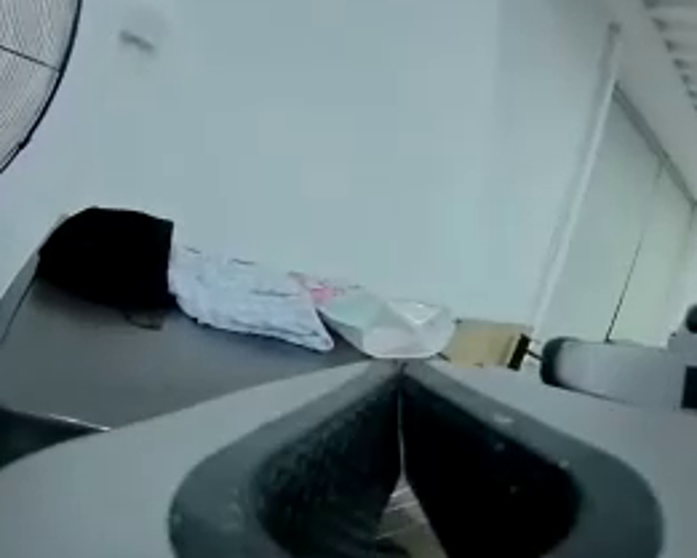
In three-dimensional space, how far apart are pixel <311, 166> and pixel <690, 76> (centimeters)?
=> 289.0 cm
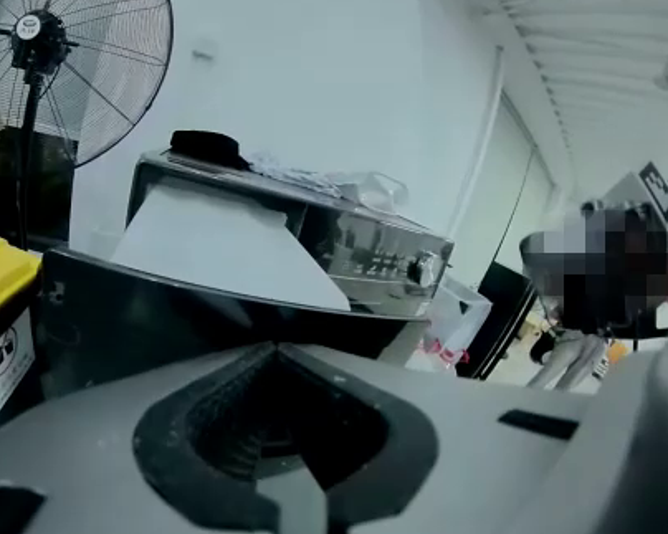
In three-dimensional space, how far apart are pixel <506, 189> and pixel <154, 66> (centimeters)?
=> 331.6 cm
